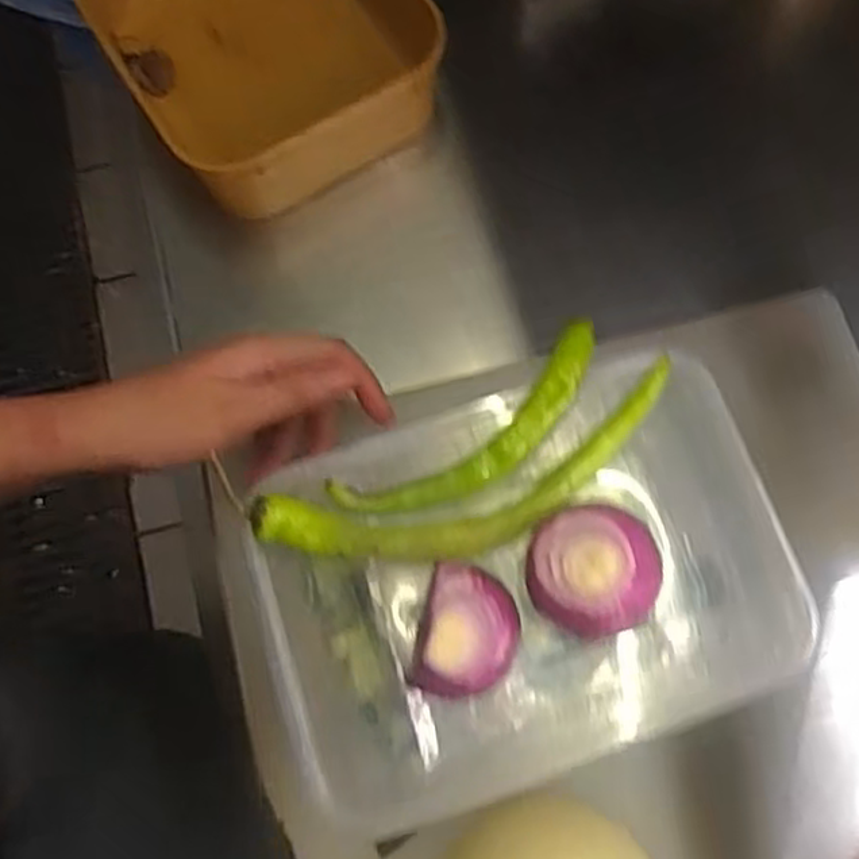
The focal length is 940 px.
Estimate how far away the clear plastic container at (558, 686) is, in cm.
32.6
